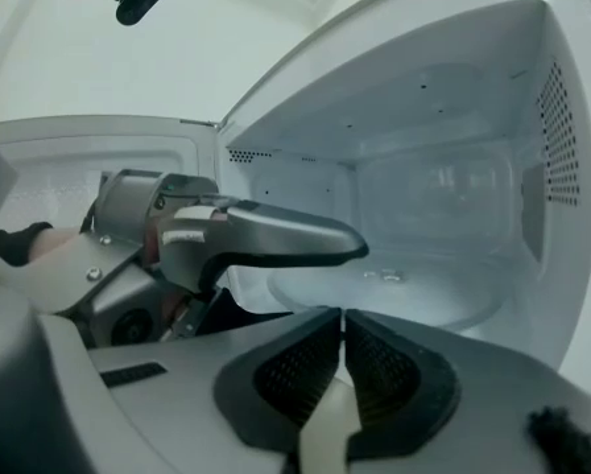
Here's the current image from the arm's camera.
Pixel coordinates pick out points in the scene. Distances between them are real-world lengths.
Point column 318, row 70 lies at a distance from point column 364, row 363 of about 16.1 cm.
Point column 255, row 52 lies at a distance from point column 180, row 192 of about 61.8 cm.
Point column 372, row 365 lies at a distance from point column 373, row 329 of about 1.8 cm.
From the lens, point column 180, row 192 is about 11.1 cm away.
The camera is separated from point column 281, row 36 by 49.0 cm.
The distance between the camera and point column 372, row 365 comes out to 8.3 cm.
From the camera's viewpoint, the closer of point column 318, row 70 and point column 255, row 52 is point column 318, row 70.
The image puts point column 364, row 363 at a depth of 9.0 cm.
